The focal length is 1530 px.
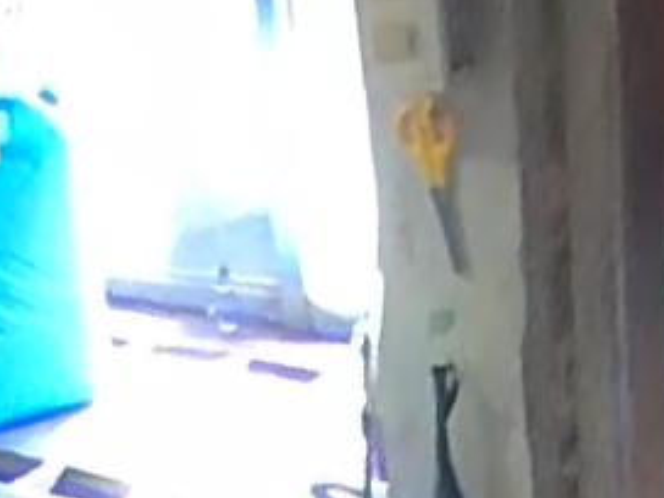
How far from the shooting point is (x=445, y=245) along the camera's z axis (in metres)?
1.169

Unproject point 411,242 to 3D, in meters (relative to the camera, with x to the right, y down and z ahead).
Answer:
(0.062, -0.005, 1.208)

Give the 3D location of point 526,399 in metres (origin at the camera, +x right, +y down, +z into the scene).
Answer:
(0.152, 0.118, 1.212)

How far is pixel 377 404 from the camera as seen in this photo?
130.0 cm

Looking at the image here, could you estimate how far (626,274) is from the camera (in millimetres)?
1197

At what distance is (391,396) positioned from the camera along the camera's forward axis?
125.9cm

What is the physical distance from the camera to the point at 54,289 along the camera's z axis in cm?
188.4

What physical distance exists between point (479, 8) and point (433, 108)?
10.5cm

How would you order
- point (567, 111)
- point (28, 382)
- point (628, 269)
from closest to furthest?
point (567, 111)
point (628, 269)
point (28, 382)

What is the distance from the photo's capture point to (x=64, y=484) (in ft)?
5.680

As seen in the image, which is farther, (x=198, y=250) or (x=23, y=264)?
(x=198, y=250)

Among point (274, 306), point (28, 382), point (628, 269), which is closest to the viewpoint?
point (628, 269)

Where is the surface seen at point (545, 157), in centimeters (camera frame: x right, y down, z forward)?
(16.0, -6.8, 116.4)

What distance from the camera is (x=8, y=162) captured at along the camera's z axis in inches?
75.78

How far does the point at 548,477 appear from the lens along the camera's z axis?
127.2 cm

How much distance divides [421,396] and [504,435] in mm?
74

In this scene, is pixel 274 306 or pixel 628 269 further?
pixel 274 306

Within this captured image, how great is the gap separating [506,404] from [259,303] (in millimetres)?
948

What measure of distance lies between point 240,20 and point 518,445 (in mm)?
965

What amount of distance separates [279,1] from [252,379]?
19.39 inches

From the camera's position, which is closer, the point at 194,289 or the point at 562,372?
the point at 562,372

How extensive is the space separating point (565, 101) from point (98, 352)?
1.344m

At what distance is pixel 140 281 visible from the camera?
2.301m
